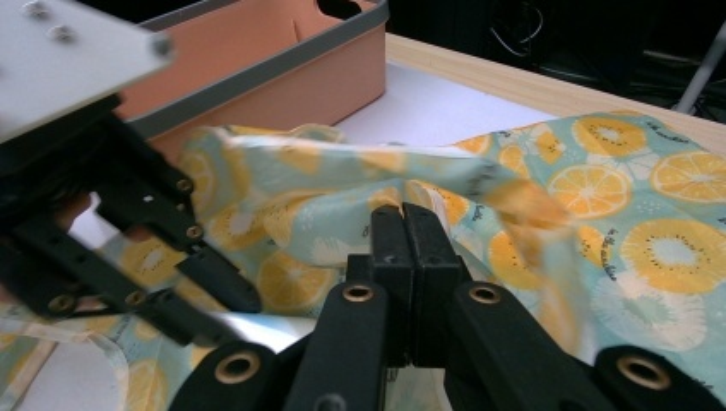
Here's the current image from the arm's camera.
please estimate depth for the tub at <283, 77> Answer: 286 millimeters
Which of the bag at <600, 197> and the point at <689, 261> is at the greater distance from the camera? Answer: The bag at <600, 197>
Would the point at <690, 124> be more than 600 millimeters from the camera in this shot? Answer: No
Report the point-to-point distance between the tub at <283, 77> and the bag at <600, 197>. Answer: 238 millimeters
How far does the point at <632, 122> lie from the point of view of this shot? Answer: 273 millimeters
how far between the point at <367, 95> and the point at <458, 124> Answer: 93 millimeters
What depth does the camera see the point at <247, 327> at? Answer: 164 millimeters
Compute the depth of the point at <454, 47> in camera coordinates. Answer: 1355 millimeters
